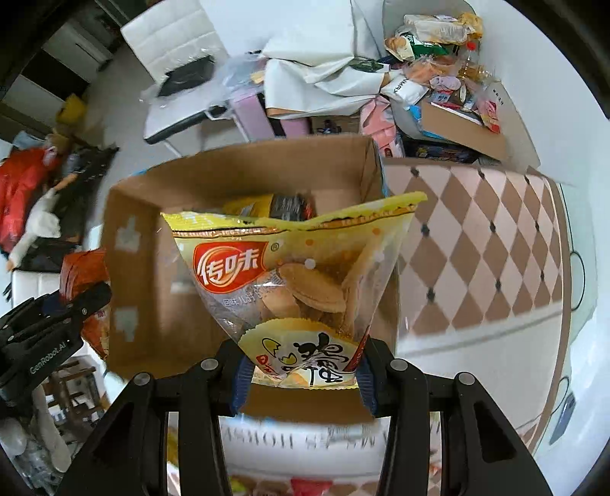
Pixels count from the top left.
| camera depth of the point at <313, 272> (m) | 0.069 |
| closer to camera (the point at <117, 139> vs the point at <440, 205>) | point at <440, 205> |
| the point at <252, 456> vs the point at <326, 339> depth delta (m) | 0.197 |
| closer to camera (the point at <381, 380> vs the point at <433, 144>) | point at <381, 380> |
